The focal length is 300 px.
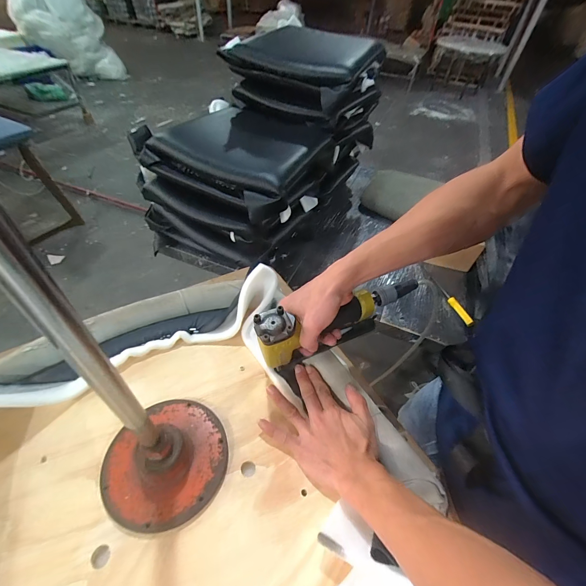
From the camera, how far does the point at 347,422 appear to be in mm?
400

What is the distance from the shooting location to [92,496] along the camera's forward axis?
35.4cm

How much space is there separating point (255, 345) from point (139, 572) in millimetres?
292

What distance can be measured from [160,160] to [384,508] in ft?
3.430

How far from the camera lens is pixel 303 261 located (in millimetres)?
1174

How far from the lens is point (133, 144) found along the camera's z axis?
38.34 inches

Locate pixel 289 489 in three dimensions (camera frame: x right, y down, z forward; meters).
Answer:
(-0.005, 0.242, 0.371)

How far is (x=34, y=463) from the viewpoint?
377 millimetres

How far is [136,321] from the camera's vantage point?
51.8 centimetres

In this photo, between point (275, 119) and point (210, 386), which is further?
point (275, 119)

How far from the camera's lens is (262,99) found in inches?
47.45

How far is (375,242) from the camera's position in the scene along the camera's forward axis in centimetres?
37.9

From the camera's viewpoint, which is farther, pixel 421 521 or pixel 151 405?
pixel 151 405

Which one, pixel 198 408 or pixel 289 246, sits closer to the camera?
pixel 198 408

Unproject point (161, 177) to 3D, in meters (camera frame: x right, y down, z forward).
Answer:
(-0.415, -0.366, 0.956)

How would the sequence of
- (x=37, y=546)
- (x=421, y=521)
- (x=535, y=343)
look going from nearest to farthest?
(x=535, y=343) < (x=421, y=521) < (x=37, y=546)

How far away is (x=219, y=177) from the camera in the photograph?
0.857 meters

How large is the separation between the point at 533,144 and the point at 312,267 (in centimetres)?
90.5

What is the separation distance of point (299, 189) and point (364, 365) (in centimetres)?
114.7

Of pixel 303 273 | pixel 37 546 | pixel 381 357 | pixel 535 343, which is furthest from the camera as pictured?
pixel 381 357

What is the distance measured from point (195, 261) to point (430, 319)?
0.885 m

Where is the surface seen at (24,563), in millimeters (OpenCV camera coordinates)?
(-280, 282, 315)

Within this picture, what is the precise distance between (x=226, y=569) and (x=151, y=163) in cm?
103.3
